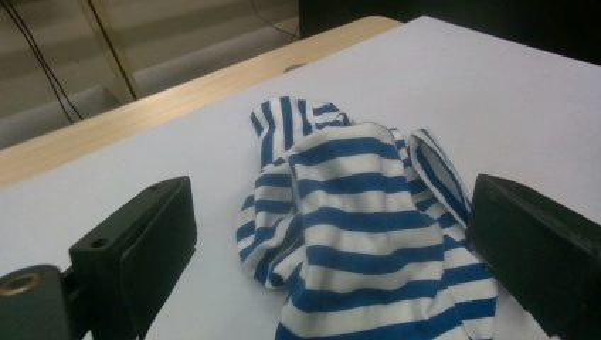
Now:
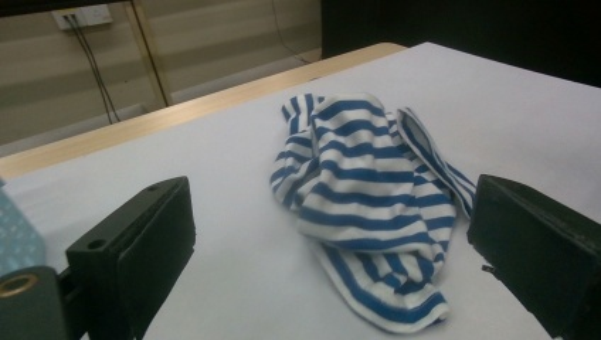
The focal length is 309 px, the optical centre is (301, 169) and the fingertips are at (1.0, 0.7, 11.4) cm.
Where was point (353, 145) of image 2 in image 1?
[355, 212]
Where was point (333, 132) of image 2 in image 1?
[324, 189]
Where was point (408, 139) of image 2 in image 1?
[426, 176]
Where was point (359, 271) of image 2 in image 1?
out of view
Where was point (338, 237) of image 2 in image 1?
out of view
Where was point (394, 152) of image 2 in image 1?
[415, 216]
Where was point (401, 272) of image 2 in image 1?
out of view
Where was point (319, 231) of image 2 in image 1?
out of view
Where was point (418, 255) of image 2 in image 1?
out of view
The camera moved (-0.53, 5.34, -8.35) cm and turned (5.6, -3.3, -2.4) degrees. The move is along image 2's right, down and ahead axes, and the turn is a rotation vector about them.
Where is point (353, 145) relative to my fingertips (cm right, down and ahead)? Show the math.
Same point in image 1: (355, 212)
Lens distortion: small
Without the rotation = (355, 212) rotated by (-5.6, 3.3, 2.4) degrees = (372, 247)
Disparity in y = 247 - 145 = 102 px
Pixels from centre = 247 - 169 = 78 px
Depth = (focal length × move down - pixels from centre × move ahead) / disparity = (309 × 5.34 - 78 × (-8.35)) / 102 = (1650.06 - (-651.3)) / 102 = 2301.36 / 102 = 22.6 cm
Right of the camera = (x - centre x) × depth / focal length = (353 - 301) × 22.6 / 309 = 3.8 cm
Down from the camera = (y - centre y) × depth / focal length = (145 - 169) × 22.6 / 309 = -1.8 cm
From the fingertips = (right, down, depth) - fingertips = (3.8, -1.8, 22.6) - (1.0, 0.7, 11.4) = (2.8, -2.5, 11.2) cm
Between the fingers? no
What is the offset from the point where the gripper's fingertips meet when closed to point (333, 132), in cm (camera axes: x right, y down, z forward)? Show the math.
Same point in image 1: (324, 189)
Lens distortion: small
Without the rotation = (324, 189) rotated by (-5.6, 3.3, 2.4) degrees = (341, 221)
Disparity in y = 221 - 132 = 89 px
Pixels from centre = 221 - 169 = 52 px
Depth = (focal length × move down - pixels from centre × move ahead) / disparity = (309 × 5.34 - 52 × (-8.35)) / 89 = (1650.06 - (-434.2)) / 89 = 2084.26 / 89 = 23.4 cm
Right of the camera = (x - centre x) × depth / focal length = (333 - 301) × 23.4 / 309 = 2.4 cm
Down from the camera = (y - centre y) × depth / focal length = (132 - 169) × 23.4 / 309 = -2.8 cm
From the fingertips = (right, down, depth) - fingertips = (2.4, -2.8, 23.4) - (1.0, 0.7, 11.4) = (1.4, -3.5, 12.0) cm
Between the fingers? no
